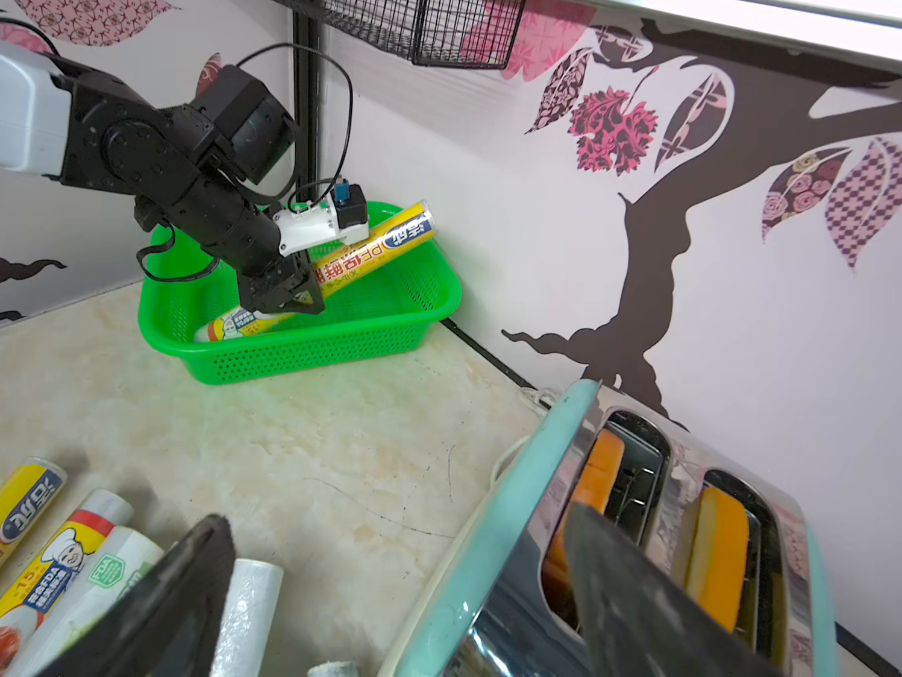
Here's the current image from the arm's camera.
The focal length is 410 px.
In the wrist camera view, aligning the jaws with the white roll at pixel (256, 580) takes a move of 9.8cm left and 19.8cm down.
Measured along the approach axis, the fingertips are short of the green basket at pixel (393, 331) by 37.1cm.
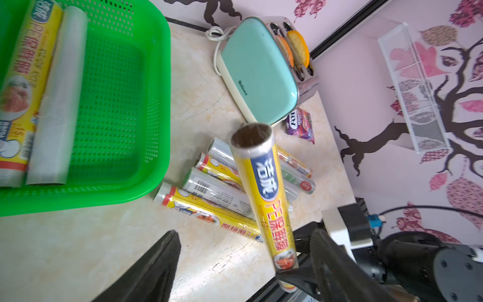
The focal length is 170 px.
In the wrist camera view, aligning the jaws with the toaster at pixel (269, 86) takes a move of 6.6cm right and 1.9cm up.
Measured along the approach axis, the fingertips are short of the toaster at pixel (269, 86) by 38.4cm.
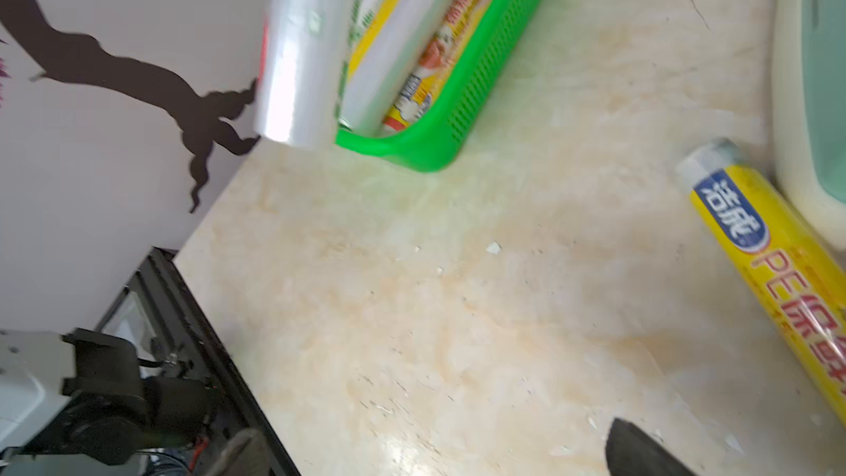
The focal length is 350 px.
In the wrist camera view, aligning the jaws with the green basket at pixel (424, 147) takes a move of 1.2cm left and 1.7cm up.
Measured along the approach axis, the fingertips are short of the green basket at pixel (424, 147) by 26.2cm.
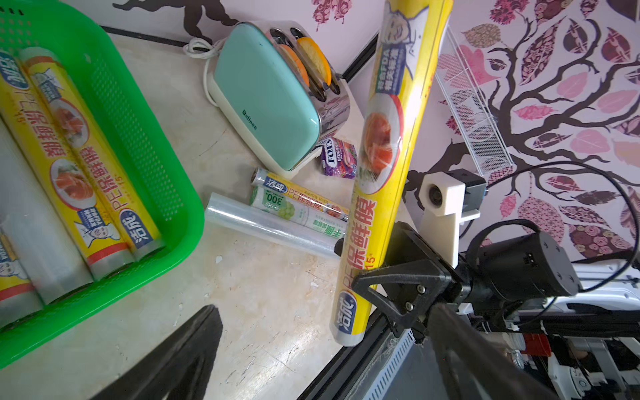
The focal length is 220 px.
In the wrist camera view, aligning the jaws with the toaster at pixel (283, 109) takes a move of 7.2cm left and 2.9cm up.
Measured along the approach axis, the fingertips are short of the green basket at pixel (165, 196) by 22.4cm.
